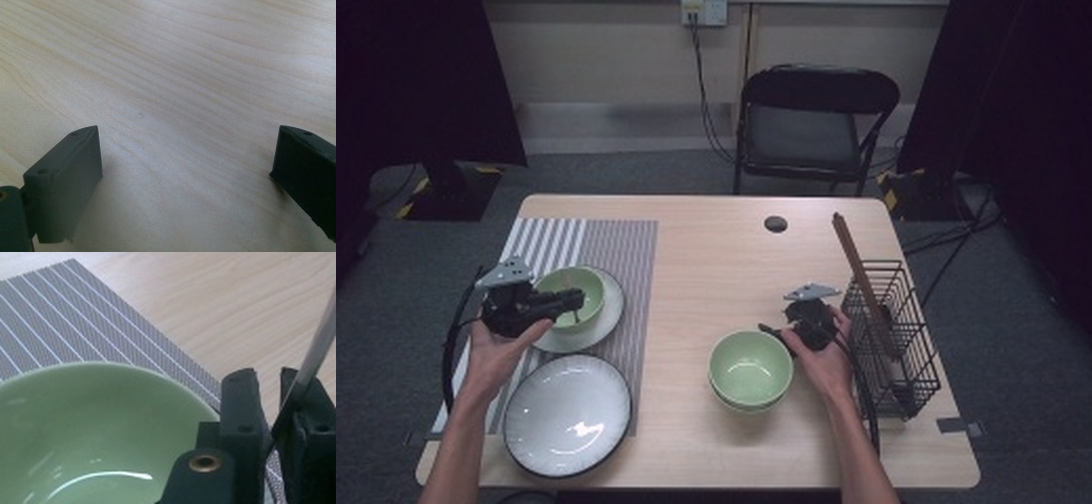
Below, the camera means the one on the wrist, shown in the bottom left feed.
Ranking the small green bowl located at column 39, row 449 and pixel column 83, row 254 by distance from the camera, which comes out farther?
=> pixel column 83, row 254
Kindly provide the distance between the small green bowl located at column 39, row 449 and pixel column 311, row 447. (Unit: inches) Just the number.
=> 5.9
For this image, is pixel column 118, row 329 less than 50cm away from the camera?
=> yes
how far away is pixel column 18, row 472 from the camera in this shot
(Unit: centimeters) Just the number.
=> 18.8
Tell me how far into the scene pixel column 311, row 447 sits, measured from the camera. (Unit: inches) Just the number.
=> 2.8
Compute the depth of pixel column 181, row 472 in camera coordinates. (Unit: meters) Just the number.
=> 0.069
